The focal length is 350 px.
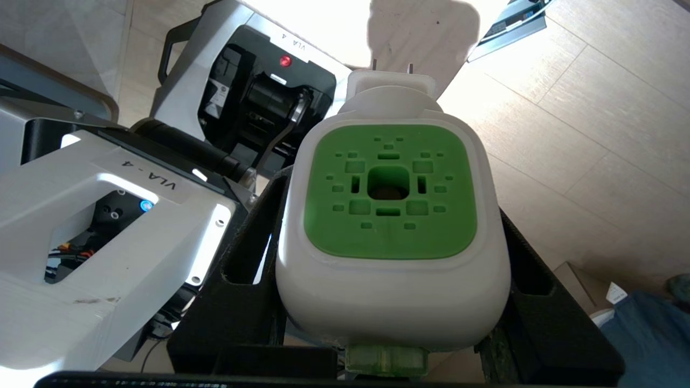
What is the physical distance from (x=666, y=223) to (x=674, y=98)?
1.511ft

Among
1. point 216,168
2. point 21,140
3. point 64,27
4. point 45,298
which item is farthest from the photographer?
point 64,27

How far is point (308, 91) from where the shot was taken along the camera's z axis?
0.88 m

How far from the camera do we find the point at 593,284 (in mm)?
1264

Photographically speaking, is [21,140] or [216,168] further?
[216,168]

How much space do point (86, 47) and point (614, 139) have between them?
167.1 cm

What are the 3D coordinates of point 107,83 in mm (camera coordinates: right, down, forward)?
(-799, -372, 1145)

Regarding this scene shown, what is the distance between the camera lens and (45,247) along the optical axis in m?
0.31

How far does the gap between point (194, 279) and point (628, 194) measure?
1333 mm

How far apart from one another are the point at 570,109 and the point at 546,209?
0.36m

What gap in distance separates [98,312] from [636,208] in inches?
58.40

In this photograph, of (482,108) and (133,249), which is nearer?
(133,249)

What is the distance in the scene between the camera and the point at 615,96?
0.99 metres

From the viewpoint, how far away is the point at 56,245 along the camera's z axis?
1.270ft

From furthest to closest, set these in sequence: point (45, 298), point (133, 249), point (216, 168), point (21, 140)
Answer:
1. point (216, 168)
2. point (21, 140)
3. point (133, 249)
4. point (45, 298)

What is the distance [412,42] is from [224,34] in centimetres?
64.3

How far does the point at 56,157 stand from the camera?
328 millimetres

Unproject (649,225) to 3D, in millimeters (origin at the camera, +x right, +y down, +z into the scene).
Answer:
(1052, 104, 1197)

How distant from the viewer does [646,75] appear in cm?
95.2

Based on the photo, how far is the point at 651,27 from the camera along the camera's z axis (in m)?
0.90

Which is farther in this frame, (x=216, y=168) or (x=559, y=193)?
(x=559, y=193)

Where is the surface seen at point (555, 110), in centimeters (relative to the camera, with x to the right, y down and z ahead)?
(62.2, -25.3, 103.1)

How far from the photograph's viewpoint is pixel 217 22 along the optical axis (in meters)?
0.80
